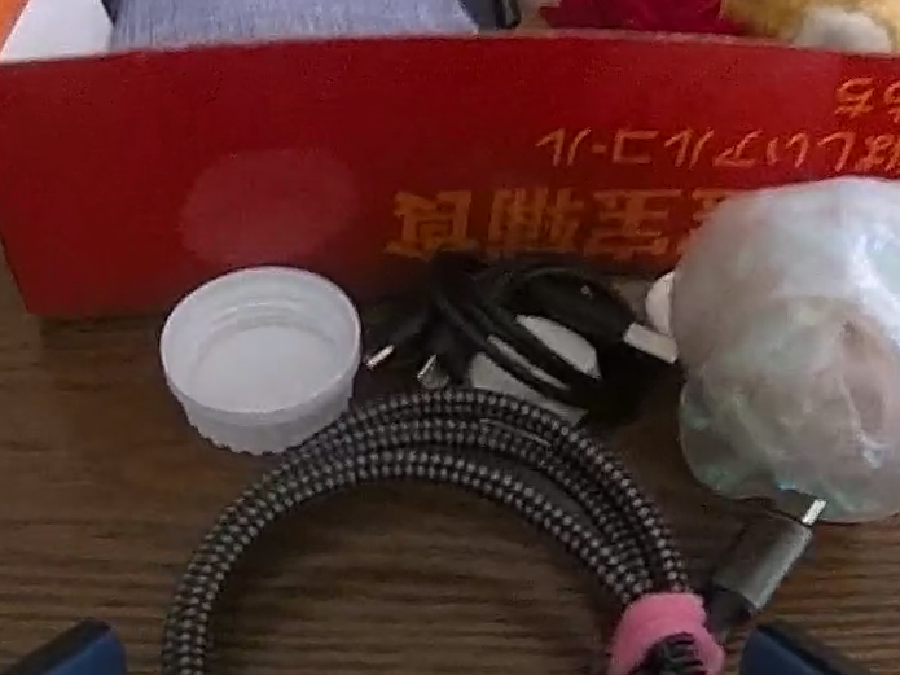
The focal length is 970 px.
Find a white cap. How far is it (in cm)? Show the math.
Position in the image: (260, 353)
Edge pixels: (178, 400), (355, 312)
Span in the image = √((355 - 178)² + (400 - 312)²) = 198 px
Actual span ≈ 4.1 cm
Distance = focal length × actual span / span in the image = 970 × 4.1 / 198 = 20.1 cm
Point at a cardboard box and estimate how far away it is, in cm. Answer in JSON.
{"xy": [131, 178], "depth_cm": 18.8}
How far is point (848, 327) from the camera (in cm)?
14.5
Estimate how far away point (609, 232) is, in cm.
21.0
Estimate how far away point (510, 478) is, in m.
0.165
